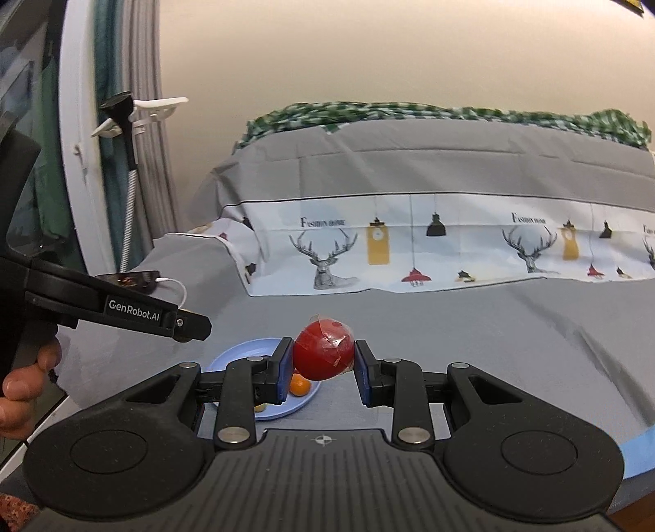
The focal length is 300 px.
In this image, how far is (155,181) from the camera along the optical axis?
0.998 metres

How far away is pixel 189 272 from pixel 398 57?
2.957ft

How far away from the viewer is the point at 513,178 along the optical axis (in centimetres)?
71.5

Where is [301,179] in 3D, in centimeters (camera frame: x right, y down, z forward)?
(-6.8, -27.1, 84.6)

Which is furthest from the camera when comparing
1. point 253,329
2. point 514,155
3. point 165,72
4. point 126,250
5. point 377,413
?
point 165,72

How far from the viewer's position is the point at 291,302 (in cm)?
73.9

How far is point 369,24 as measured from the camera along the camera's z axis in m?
0.765

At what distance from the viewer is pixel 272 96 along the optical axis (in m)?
0.924

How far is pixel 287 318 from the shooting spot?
0.677m

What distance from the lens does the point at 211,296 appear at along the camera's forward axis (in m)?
0.631

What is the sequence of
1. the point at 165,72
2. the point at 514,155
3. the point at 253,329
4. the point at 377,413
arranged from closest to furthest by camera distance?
1. the point at 377,413
2. the point at 253,329
3. the point at 514,155
4. the point at 165,72

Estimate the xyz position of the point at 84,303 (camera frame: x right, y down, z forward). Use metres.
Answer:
(-0.102, 0.012, 0.100)

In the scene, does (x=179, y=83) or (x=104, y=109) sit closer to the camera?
(x=104, y=109)

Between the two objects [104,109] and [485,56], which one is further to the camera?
[485,56]

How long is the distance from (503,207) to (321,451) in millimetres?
873

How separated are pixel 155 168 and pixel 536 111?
1413 millimetres

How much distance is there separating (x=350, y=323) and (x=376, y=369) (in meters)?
0.541

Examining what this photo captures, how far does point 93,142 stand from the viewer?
82.4 cm

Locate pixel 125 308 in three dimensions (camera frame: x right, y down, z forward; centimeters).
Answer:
(-9.1, 1.6, 11.8)

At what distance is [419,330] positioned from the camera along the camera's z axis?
585mm

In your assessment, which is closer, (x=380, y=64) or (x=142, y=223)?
(x=380, y=64)

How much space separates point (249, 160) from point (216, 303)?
0.460 meters

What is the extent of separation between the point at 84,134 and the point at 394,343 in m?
1.273
